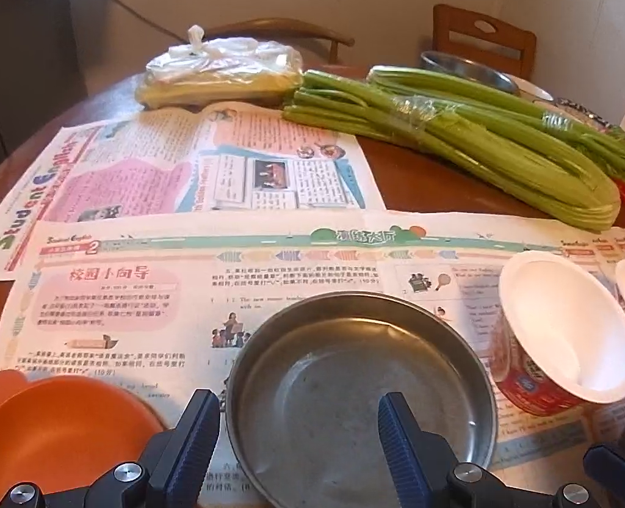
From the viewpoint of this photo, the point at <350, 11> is 1.102 m away.
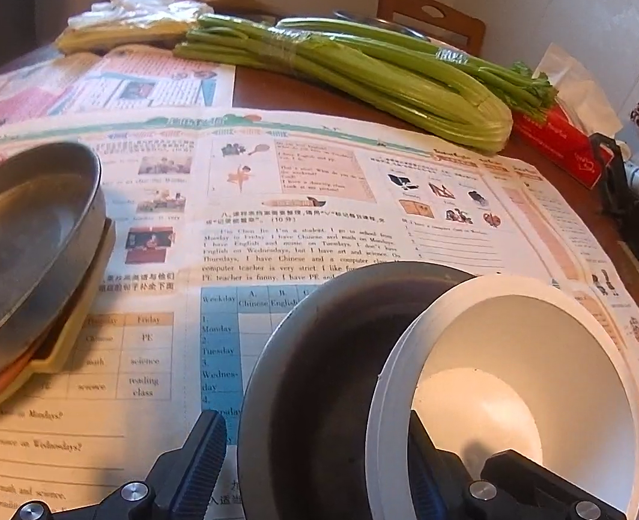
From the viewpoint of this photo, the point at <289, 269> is 0.182 m away.
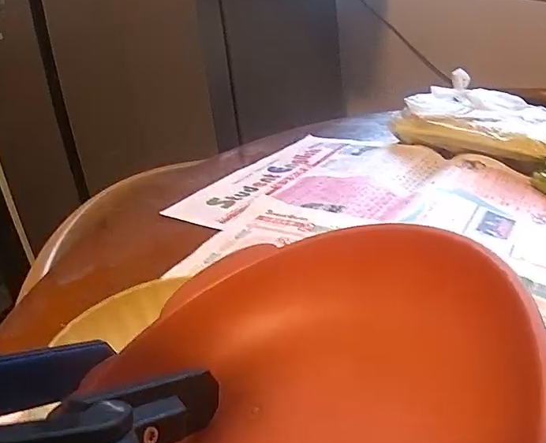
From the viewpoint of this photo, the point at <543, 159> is 0.476 m away.
